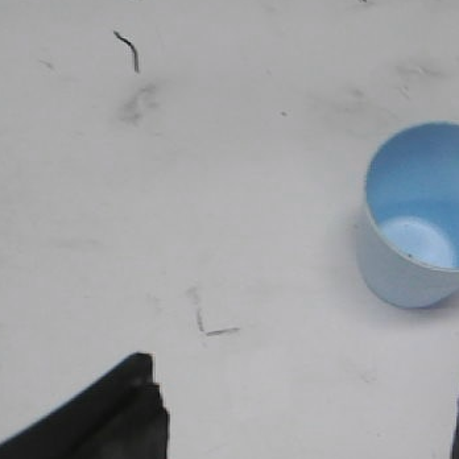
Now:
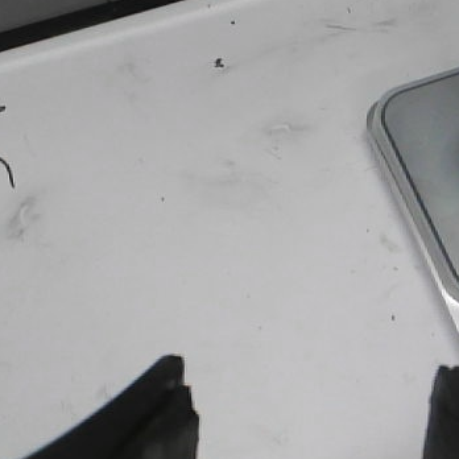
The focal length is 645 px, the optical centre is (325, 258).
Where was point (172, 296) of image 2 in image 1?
[279, 208]
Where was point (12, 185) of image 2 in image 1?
[136, 69]
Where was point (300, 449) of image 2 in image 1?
[389, 386]
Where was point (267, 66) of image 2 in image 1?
[408, 9]
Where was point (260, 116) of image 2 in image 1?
[395, 55]
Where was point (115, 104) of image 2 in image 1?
[251, 14]
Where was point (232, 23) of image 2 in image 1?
out of view
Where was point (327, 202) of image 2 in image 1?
hidden
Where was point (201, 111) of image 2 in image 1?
[336, 38]
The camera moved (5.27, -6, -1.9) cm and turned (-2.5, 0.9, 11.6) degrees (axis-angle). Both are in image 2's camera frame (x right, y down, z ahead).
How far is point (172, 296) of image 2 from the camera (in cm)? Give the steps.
Match in image 1: (279, 208)
Lens distortion: small
Without the rotation = (279, 208) rotated by (2.5, -0.9, -11.6) degrees = (257, 191)
Disparity in y = 191 - 296 = -105 px
Pixels from centre = 191 - 258 = -67 px
Depth = (focal length × move down - pixels from centre × move ahead) / disparity = (645 × (-6) - (-67) × (-1.9)) / (-105) = (-3870 - 127.3) / (-105) = -3997.3 / (-105) = 38.1 cm
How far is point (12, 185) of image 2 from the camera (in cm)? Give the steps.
Match in image 1: (136, 69)
Lens distortion: small
Without the rotation = (136, 69) rotated by (2.5, -0.9, -11.6) degrees = (85, 81)
Disparity in y = 81 - 185 = -104 px
Pixels from centre = 81 - 258 = -177 px
Depth = (focal length × move down - pixels from centre × move ahead) / disparity = (645 × (-6) - (-177) × (-1.9)) / (-104) = (-3870 - 336.3) / (-104) = -4206.3 / (-104) = 40.4 cm
